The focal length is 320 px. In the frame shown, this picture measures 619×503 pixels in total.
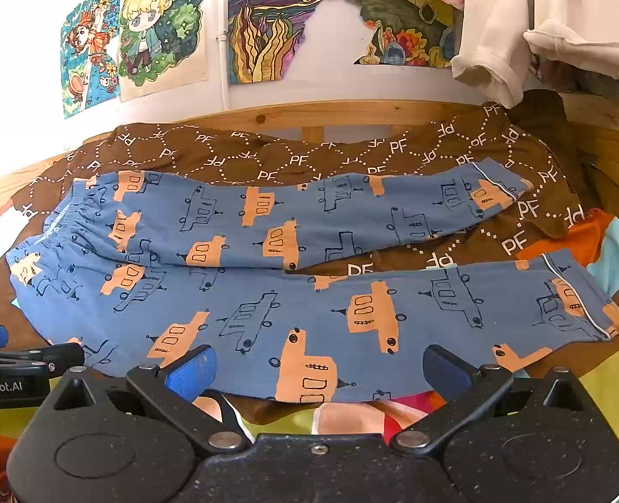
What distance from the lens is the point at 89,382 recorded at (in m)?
0.068

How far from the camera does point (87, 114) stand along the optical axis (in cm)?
69.4

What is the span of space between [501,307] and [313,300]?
17.4 cm

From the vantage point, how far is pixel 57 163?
0.426 m

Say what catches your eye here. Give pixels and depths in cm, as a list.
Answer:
- white cloth (529, 40): 26.8 cm
- cuffs (589, 305): 19.8 cm
- pants (316, 318): 26.6 cm

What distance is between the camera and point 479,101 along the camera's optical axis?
0.622 meters

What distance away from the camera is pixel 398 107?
1.963 ft

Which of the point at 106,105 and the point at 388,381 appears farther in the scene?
the point at 106,105

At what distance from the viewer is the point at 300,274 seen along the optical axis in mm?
353

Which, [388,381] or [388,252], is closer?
[388,381]

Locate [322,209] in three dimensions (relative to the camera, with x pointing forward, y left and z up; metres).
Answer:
(0.413, -0.016, 0.054)

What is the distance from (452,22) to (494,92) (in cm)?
31.0

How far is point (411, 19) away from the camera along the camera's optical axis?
0.564m

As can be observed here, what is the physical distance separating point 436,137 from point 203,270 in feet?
1.485

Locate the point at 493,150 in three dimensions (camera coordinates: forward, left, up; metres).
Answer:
(0.431, -0.291, 0.165)

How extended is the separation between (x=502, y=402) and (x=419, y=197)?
0.362m

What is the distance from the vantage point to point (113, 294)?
32.2cm

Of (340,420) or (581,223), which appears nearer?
(340,420)
